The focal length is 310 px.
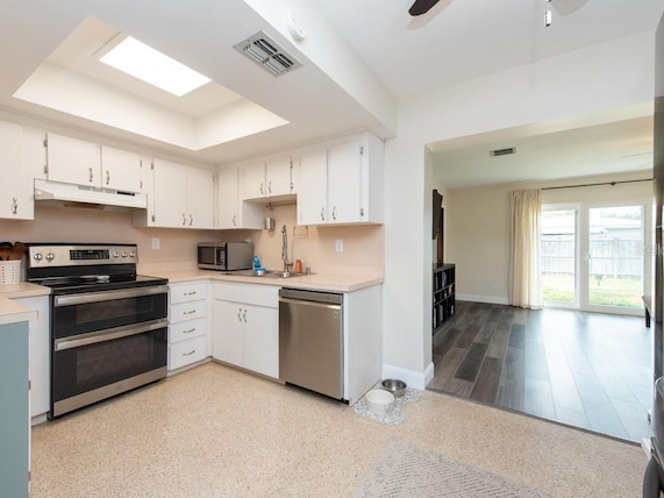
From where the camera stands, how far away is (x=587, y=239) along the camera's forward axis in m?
5.51

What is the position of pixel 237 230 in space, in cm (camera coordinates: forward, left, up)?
(393, 119, 23)

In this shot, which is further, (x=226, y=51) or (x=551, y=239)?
(x=551, y=239)

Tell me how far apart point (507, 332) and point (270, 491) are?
3.87 m

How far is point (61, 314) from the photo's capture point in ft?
6.89

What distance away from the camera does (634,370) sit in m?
2.99

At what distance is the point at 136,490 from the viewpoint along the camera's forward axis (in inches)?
61.6

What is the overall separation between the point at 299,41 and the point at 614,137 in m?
3.88

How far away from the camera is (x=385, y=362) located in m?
2.82

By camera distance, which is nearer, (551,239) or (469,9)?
(469,9)

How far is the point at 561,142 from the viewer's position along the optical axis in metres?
3.68

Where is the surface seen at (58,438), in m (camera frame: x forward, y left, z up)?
(1.95, 1.71, -1.19)

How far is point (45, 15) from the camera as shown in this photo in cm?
140

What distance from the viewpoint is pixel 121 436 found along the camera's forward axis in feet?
6.46

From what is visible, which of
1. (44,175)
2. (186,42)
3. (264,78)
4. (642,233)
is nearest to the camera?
(186,42)

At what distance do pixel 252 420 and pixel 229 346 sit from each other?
953mm

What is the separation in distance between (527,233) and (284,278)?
5065mm

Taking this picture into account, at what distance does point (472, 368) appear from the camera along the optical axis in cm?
307

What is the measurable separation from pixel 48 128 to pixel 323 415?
301cm

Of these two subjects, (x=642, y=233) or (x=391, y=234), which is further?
(x=642, y=233)

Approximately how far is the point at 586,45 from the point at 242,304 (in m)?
3.15

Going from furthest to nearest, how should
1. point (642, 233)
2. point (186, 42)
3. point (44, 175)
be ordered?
point (642, 233), point (44, 175), point (186, 42)

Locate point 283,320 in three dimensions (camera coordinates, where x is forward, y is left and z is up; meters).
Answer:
(2.57, 0.40, -0.59)
